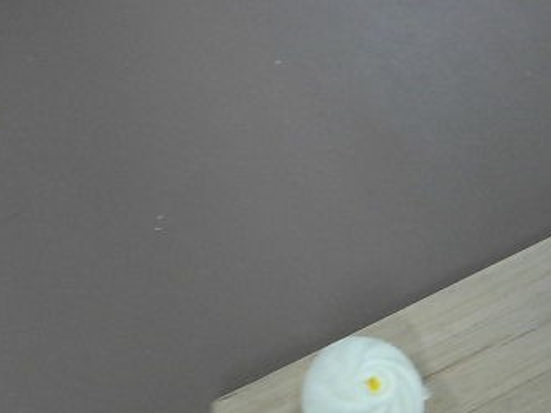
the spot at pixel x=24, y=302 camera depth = 42.0 cm
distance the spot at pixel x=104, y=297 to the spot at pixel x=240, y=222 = 8.8 cm
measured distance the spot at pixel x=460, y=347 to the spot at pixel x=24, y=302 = 23.6 cm
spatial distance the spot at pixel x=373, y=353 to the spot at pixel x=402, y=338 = 4.5 cm
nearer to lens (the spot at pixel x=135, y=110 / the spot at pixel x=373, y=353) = the spot at pixel x=373, y=353
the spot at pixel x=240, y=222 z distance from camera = 44.8 cm
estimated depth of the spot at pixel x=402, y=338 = 40.7 cm
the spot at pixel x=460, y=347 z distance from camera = 40.7 cm
